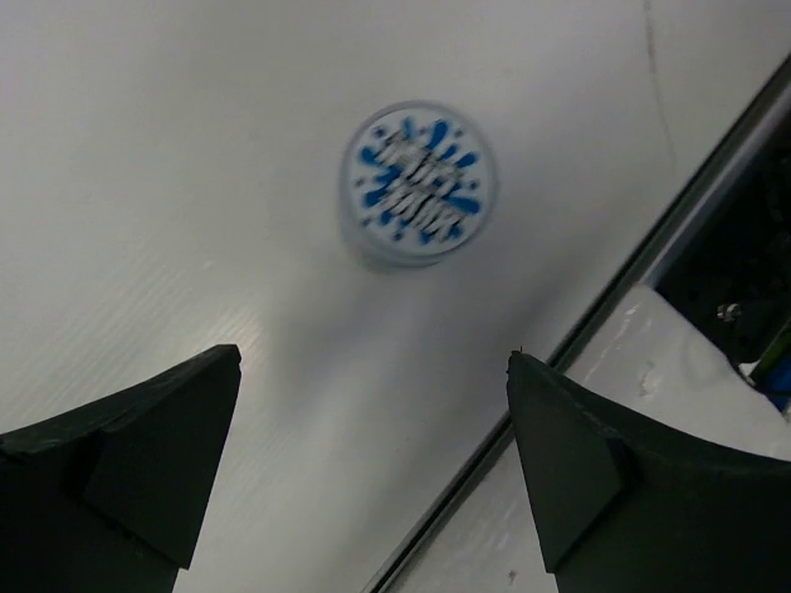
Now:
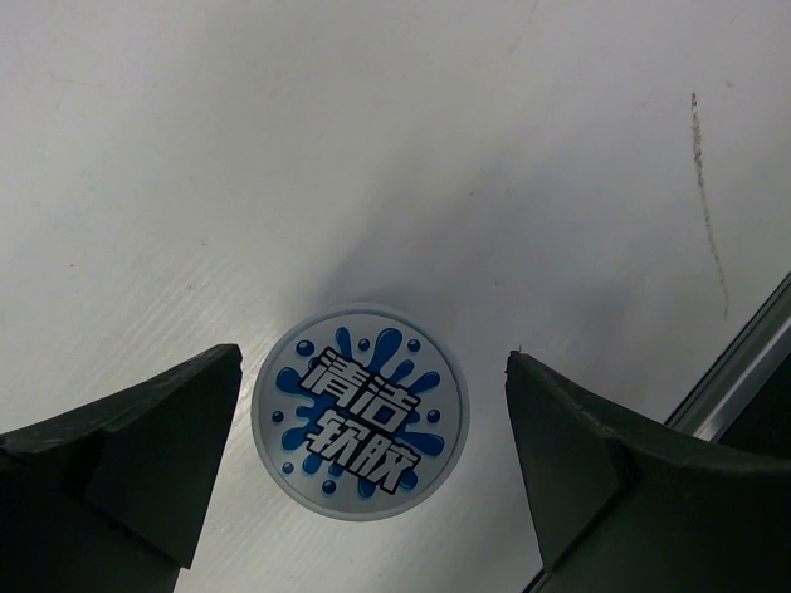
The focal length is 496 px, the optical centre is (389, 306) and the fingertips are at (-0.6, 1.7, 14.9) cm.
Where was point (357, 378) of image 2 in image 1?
[418, 155]
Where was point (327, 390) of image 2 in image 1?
[395, 163]
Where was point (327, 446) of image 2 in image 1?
[395, 205]
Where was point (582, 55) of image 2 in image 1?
out of view
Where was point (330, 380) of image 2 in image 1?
[398, 156]
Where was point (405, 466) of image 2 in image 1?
[454, 221]
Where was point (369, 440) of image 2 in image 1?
[427, 201]
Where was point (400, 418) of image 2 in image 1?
[449, 186]
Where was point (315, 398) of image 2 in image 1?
[386, 169]
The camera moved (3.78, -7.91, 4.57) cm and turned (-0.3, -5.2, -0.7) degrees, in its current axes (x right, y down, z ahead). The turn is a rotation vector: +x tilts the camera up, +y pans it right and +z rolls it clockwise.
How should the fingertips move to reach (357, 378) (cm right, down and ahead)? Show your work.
Match in image 1: (418, 155)
Lens distortion: small
With the camera's turn undone = (418, 155) rotated by (0.3, 5.2, 0.7) degrees = (466, 151)
Shift in y = 151 − 378 = -227 px
Pixels from centre = 151 − 306 = -155 px
Depth = (focal length × move down − pixels from centre × move ahead) / shift = (496 × (-7.91) − (-155) × 4.57) / (-227) = (-3923.36 − (-708.35)) / (-227) = -3215.01 / (-227) = 14.2 cm
Right of the camera = (x − centre x) × depth / focal length = (357 − 389) × 14.2 / 496 = -0.9 cm
Down from the camera = (y − centre y) × depth / focal length = (378 − 306) × 14.2 / 496 = 2.1 cm
Offset = (right, down, depth) − fingertips = (-0.9, 2.1, 14.2) − (-0.6, 1.7, 14.9) = (-0.3, 0.4, -0.7) cm
Between the fingers? yes
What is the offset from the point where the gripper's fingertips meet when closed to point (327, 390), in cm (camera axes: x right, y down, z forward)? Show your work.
Match in image 1: (395, 163)
Lens distortion: small
With the camera's turn undone = (395, 163) rotated by (0.3, 5.2, 0.7) degrees = (442, 160)
Shift in y = 160 − 390 = -230 px
Pixels from centre = 160 − 306 = -146 px
Depth = (focal length × move down − pixels from centre × move ahead) / shift = (496 × (-7.91) − (-146) × 4.57) / (-230) = (-3923.36 − (-667.22)) / (-230) = -3256.14 / (-230) = 14.2 cm
Right of the camera = (x − centre x) × depth / focal length = (327 − 389) × 14.2 / 496 = -1.8 cm
Down from the camera = (y − centre y) × depth / focal length = (390 − 306) × 14.2 / 496 = 2.4 cm
Offset = (right, down, depth) − fingertips = (-1.8, 2.4, 14.2) − (-0.6, 1.7, 14.9) = (-1.2, 0.7, -0.7) cm
Between the fingers? yes
